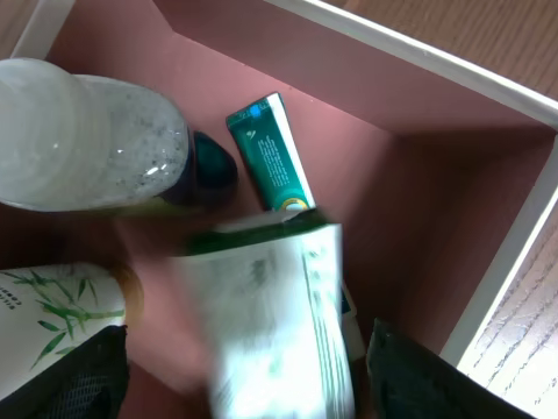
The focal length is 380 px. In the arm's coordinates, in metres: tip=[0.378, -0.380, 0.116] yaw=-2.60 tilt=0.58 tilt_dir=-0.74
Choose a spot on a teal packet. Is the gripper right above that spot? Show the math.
Teal packet: pixel (258, 122)
Spot straight below the gripper: (276, 291)
Error right in the image: about -0.009 m
Error up in the image: about 0.092 m
Image right, in the arm's axes = (cos(yaw), sin(yaw)) = (cos(-2.60), sin(-2.60)) = (-0.857, -0.516)
Image up, in the arm's axes = (-sin(yaw), cos(yaw)) = (0.516, -0.857)
Move = error right * image right + error up * image up = -0.009 * (-0.857, -0.516) + 0.092 * (0.516, -0.857) = (0.055, -0.074) m
Goal = tip + move = (0.378, -0.380) + (0.055, -0.074) = (0.433, -0.454) m
Length of the move = sqrt(0.055^2 + (-0.074)^2) = 0.092 m
Lined up (within 0.02 m)? 0.092 >= 0.02, so no
